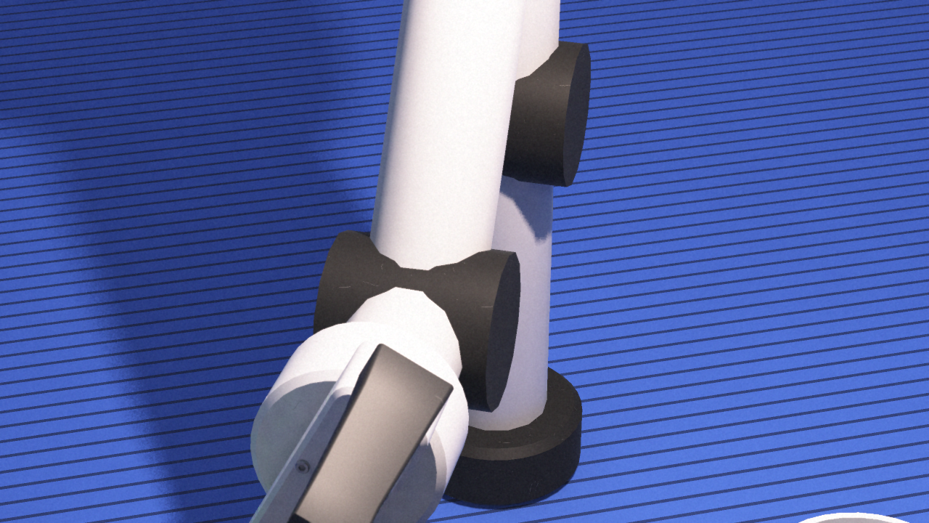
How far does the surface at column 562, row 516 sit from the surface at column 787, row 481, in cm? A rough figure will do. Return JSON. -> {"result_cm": 11}
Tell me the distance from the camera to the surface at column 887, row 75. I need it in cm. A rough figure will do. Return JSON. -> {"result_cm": 141}
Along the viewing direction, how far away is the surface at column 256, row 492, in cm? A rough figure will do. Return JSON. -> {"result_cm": 104}
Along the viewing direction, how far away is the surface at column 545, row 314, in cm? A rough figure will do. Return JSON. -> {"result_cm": 101}
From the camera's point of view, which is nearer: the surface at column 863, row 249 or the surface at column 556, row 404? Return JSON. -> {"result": "surface at column 556, row 404"}
